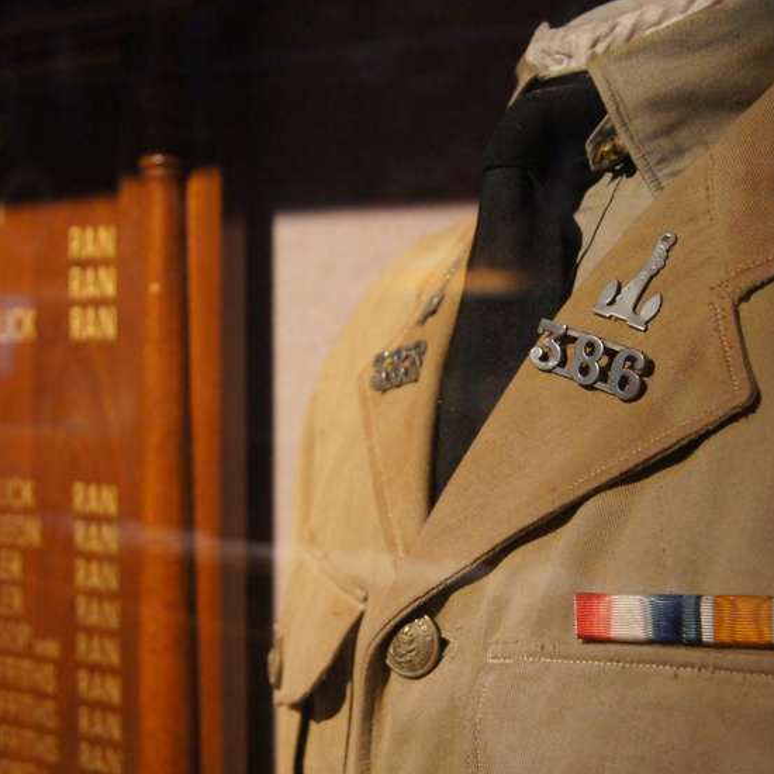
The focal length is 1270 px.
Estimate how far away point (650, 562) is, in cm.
30.4
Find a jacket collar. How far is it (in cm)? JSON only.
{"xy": [717, 261], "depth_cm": 31.3}
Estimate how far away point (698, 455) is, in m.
0.303
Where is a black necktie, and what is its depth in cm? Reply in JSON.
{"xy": [514, 254], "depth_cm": 36.6}
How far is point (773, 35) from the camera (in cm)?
32.6
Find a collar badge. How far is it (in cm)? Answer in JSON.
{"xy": [633, 290], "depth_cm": 32.3}
